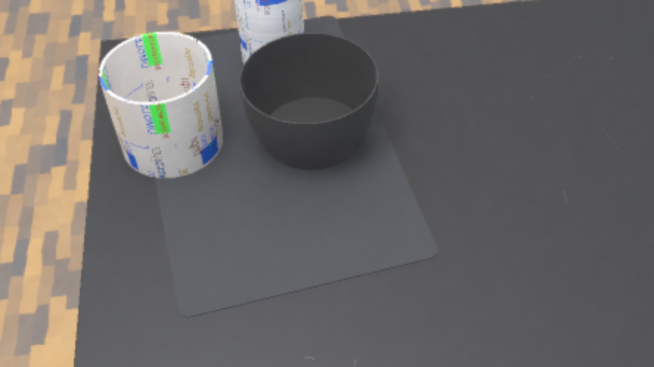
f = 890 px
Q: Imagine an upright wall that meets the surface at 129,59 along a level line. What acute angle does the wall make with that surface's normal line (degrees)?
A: 90
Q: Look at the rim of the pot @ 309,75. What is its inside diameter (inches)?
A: 5
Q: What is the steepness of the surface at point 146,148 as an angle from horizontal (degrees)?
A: 89
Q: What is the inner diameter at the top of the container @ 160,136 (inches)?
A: 4
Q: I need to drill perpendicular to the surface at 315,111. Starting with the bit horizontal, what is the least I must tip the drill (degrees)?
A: 90
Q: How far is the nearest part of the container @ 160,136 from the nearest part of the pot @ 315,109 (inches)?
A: 1
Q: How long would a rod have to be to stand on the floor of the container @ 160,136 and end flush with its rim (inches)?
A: 4
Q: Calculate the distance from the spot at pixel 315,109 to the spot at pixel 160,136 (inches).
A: 7
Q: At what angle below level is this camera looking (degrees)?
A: 48
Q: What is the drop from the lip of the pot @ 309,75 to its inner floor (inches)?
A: 3
